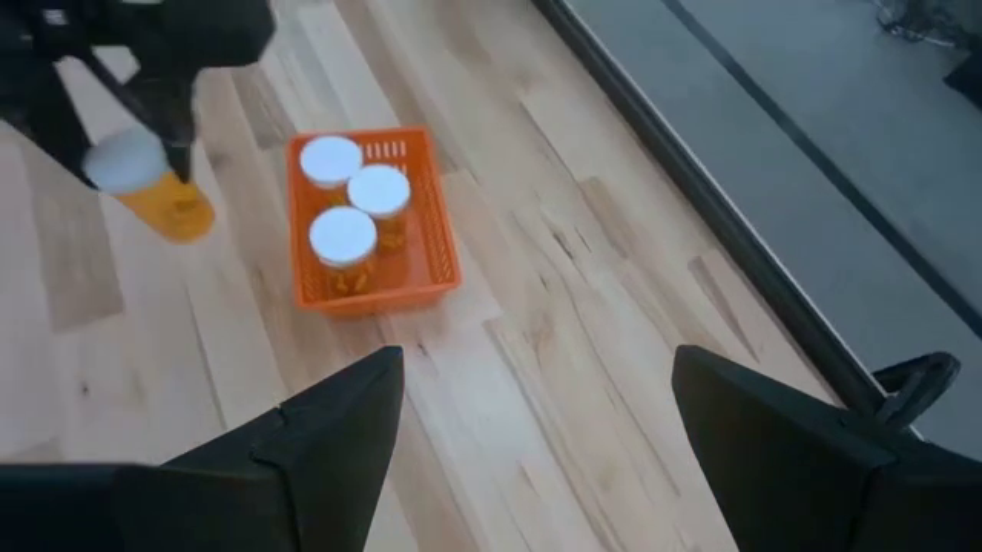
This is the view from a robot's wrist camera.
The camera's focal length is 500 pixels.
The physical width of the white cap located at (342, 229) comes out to 4.4 centimetres.
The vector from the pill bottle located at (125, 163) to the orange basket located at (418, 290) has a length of 18.7 centimetres.
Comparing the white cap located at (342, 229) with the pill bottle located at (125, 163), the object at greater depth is the white cap.
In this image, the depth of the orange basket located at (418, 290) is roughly 34.8 centimetres.
